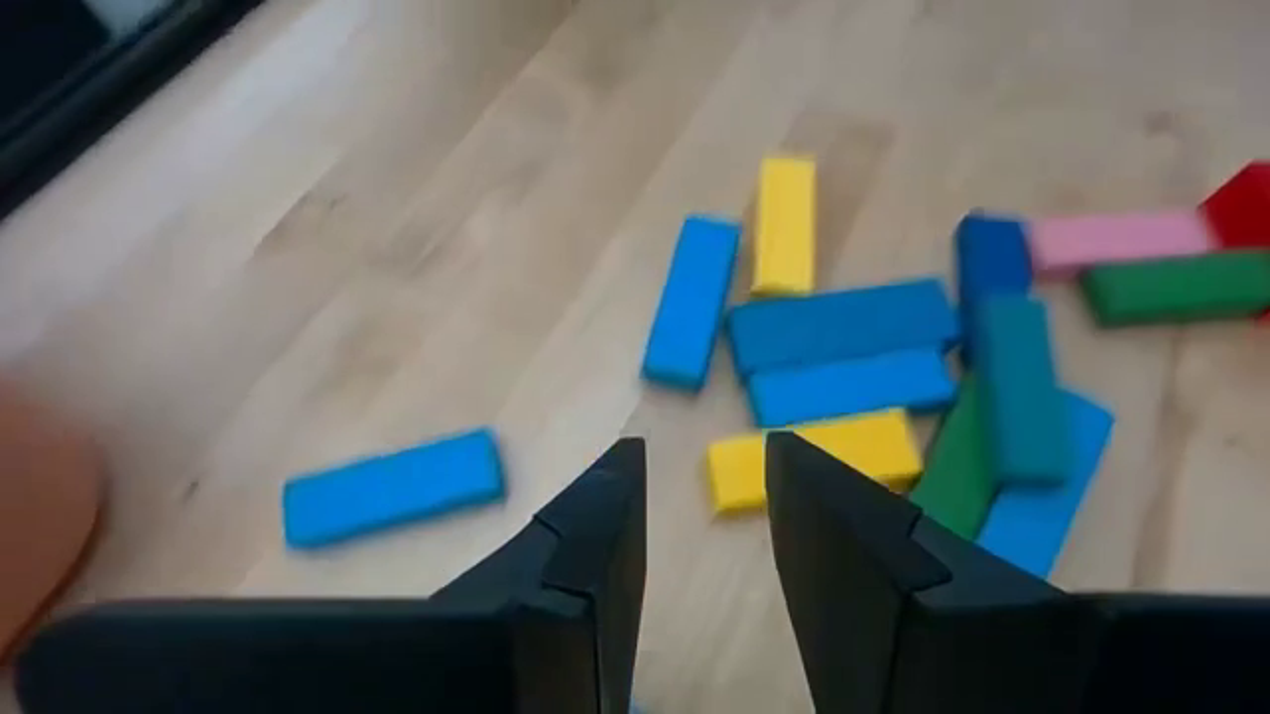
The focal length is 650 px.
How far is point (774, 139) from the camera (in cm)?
31.6
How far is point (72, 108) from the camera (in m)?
0.298
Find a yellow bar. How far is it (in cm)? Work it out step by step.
Position in the image: (786, 177)
Endpoints: (759, 225), (815, 227)
Size in the image = √((815 − 759)² + (227 − 225)²) = 56 px
True size ≈ 2.4 cm
Distance = focal length × true size ÷ size in the image = 650 × 2.4 ÷ 56 = 27.9 cm
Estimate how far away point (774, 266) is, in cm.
26.7
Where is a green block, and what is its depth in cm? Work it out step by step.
Position in the image: (1211, 286)
Endpoints: (1175, 259), (1179, 320)
Size in the image = √((1179 − 1175)² + (320 − 259)²) = 61 px
True size ≈ 2.6 cm
Distance = focal length × true size ÷ size in the image = 650 × 2.6 ÷ 61 = 27.7 cm
